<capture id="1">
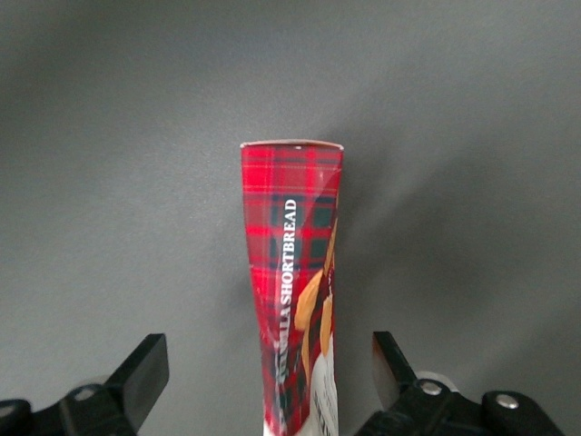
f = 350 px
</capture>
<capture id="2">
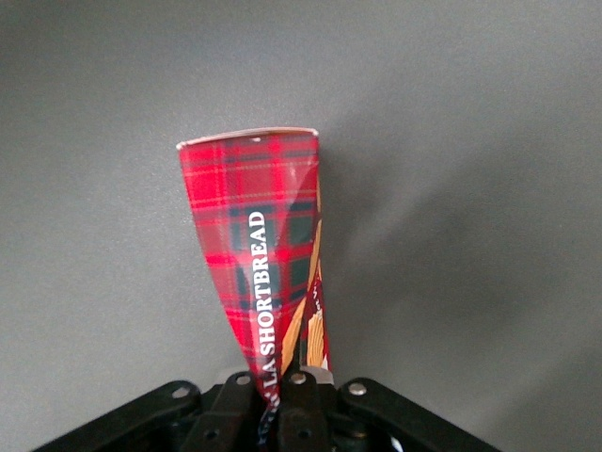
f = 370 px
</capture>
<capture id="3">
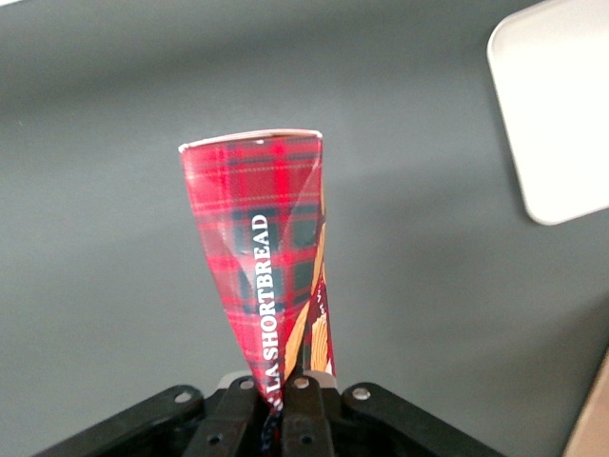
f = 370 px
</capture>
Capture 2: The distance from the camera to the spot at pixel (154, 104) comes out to 207 mm.
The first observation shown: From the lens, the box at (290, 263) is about 135 mm away.
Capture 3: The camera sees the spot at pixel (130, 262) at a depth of 532 mm.
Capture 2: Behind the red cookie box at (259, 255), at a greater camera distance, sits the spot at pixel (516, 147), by 98 mm.
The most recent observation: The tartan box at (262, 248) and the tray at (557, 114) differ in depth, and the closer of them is the tartan box.
